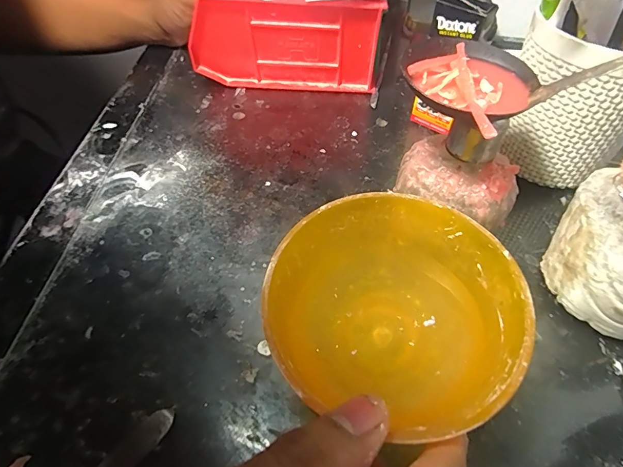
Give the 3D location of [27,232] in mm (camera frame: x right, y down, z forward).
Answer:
(-182, -1, 271)

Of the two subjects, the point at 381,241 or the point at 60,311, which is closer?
the point at 381,241

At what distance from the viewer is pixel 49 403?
0.199 m

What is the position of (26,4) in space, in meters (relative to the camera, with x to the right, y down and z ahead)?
(-0.271, -0.222, 0.398)

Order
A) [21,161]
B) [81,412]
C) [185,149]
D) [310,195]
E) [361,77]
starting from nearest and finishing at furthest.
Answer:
[81,412]
[310,195]
[185,149]
[361,77]
[21,161]

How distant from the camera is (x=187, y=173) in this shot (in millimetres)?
302

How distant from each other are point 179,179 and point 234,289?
10.9cm

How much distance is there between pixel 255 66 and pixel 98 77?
2.097ft

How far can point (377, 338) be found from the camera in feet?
0.633

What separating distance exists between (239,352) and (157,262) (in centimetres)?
8.4

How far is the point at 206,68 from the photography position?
1.207 ft

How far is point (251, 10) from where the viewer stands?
0.313 m

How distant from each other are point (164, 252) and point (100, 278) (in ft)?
0.122

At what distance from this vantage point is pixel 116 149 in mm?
325

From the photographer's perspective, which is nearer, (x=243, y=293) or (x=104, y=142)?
(x=243, y=293)

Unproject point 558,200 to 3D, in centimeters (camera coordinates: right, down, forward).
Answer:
(19.3, -2.6, 27.9)

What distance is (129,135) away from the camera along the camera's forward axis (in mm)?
335

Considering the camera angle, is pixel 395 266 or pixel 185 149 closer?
pixel 395 266

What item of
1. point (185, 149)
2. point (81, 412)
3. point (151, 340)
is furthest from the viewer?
point (185, 149)

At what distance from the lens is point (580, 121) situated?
0.765 feet

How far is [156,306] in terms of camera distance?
232mm

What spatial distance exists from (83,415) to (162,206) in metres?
0.135

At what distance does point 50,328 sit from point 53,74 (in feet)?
2.557
